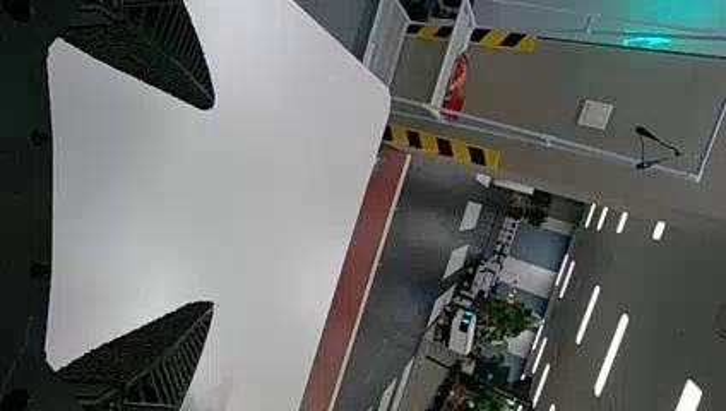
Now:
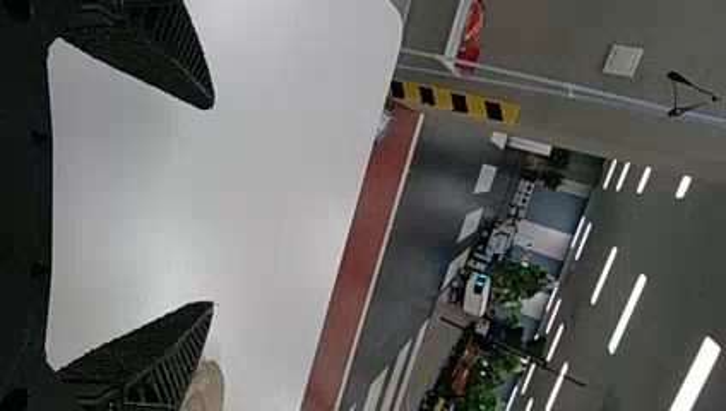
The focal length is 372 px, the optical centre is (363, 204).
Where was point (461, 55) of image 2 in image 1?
[446, 104]
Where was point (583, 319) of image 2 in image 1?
[568, 359]
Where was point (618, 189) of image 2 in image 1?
[599, 228]
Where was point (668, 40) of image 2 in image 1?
[634, 98]
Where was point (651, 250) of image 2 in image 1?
[632, 290]
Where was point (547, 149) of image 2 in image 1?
[529, 189]
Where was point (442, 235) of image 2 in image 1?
[428, 272]
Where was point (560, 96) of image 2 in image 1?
[539, 146]
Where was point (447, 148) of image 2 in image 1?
[434, 186]
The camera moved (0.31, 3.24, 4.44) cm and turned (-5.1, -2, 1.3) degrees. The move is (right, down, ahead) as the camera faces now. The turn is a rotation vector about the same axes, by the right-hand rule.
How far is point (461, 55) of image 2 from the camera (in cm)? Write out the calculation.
In image 1: (446, 104)
Lens distortion: small
Corrected for the turn = (446, 104) rotated by (5.1, 2, -1.3) degrees = (460, 64)
Disparity in y = 64 - 55 = 9 px, too small to triangulate
Depth ≈ 181.0 cm
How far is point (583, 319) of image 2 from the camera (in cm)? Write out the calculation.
In image 1: (568, 359)
Lens distortion: small
Corrected for the turn = (568, 359) rotated by (5.1, 2, -1.3) degrees = (581, 319)
Disparity in x = 581 - 583 = -2 px, too small to triangulate
Depth ≈ 774.3 cm
